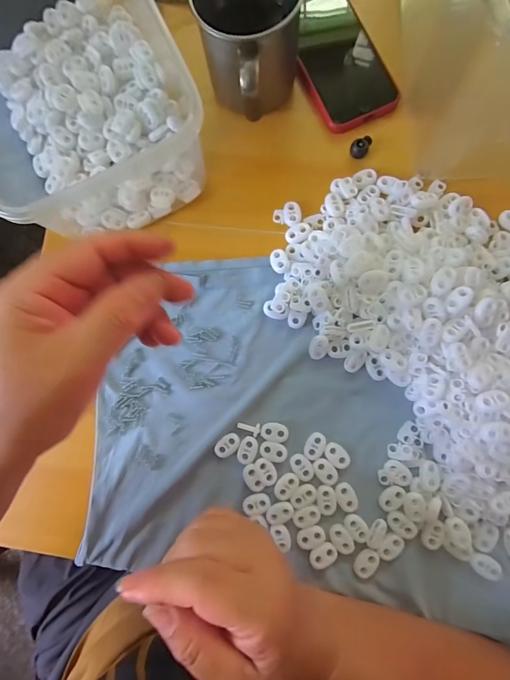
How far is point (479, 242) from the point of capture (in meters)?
0.271

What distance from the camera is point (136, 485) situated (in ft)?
0.904

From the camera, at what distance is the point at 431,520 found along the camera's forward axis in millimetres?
254

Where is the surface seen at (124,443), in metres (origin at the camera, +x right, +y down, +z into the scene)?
(-0.111, 0.088, 0.280)

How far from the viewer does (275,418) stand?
10.80 inches

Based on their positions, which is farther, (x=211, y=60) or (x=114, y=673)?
(x=211, y=60)

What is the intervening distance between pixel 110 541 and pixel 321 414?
203 mm

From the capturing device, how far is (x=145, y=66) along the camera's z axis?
290 mm

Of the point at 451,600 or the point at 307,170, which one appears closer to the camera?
the point at 451,600

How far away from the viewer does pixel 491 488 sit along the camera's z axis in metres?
0.239

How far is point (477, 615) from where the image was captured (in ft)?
0.820

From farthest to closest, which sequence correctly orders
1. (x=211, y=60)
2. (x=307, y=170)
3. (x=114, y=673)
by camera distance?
(x=307, y=170) → (x=211, y=60) → (x=114, y=673)

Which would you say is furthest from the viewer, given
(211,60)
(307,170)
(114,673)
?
(307,170)

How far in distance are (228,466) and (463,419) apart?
0.604ft

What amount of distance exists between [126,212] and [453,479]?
347 millimetres

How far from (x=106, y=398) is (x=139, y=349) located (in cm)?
5.1

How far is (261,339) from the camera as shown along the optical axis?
0.921ft

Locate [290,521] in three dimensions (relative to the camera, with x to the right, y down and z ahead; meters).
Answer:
(0.029, 0.145, 0.263)

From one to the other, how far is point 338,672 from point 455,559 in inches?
4.84

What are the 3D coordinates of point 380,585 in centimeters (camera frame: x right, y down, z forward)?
(9.8, 19.0, 25.5)

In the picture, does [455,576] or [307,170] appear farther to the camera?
[307,170]

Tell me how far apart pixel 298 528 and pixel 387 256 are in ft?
0.746

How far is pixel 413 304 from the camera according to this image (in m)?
0.246
